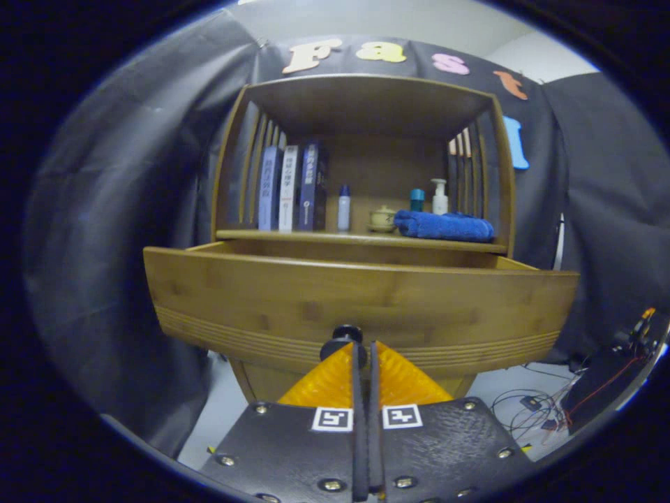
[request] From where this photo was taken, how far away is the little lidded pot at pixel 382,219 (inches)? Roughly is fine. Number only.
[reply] 23
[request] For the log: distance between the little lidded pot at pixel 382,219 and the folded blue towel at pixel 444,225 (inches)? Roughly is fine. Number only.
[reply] 9
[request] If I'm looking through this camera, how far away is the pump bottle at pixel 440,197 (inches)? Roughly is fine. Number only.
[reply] 23
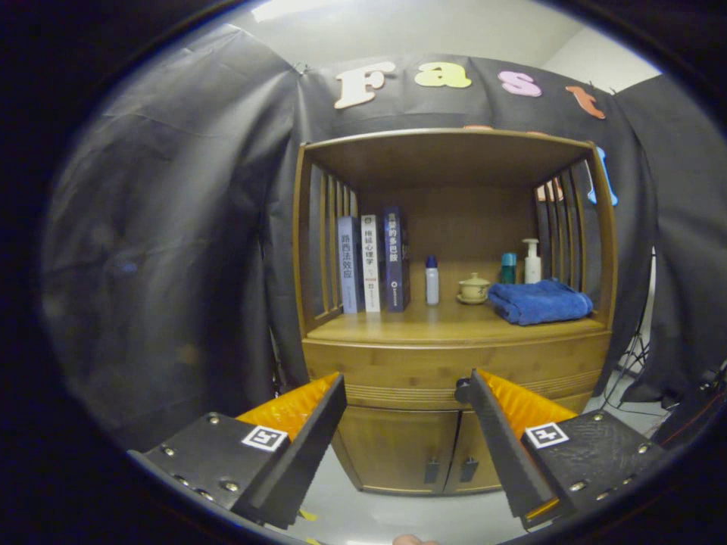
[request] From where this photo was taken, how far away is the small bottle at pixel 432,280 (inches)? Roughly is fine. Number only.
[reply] 24
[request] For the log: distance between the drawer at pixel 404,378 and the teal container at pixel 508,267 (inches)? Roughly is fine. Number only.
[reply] 16
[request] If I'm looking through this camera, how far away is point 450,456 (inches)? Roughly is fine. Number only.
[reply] 14
